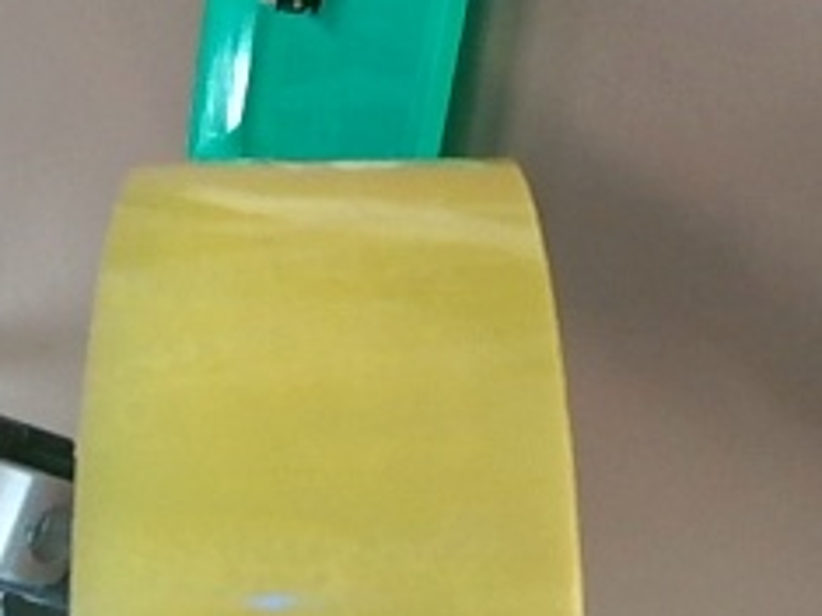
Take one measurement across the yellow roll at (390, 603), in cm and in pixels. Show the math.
Physical span ≈ 4.9 cm
Edge pixels: (76, 608), (580, 601)
Span in the image = √((580 - 76)² + (608 - 601)²) = 504 px
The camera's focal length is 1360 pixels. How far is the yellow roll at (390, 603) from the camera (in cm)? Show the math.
Distance = focal length × physical span / span in the image = 1360 × 4.9 / 504 = 13.2 cm
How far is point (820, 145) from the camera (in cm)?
49.6
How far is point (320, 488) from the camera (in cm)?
13.4
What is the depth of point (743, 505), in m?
0.537
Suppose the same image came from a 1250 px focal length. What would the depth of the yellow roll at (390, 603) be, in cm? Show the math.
Distance = focal length × physical span / span in the image = 1250 × 4.9 / 504 = 12.2 cm
